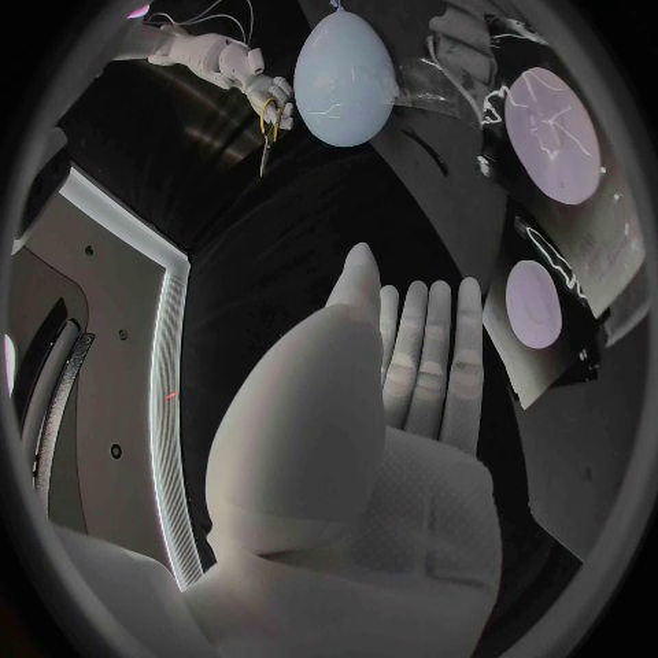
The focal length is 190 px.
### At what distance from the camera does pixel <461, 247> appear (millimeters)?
265 mm

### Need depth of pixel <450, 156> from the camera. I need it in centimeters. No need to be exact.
19 cm

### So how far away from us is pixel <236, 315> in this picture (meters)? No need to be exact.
0.98 m

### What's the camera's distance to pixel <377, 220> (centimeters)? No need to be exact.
74 cm

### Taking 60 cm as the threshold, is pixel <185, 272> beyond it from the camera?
Yes

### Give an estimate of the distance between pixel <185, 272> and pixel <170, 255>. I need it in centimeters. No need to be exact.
19 cm

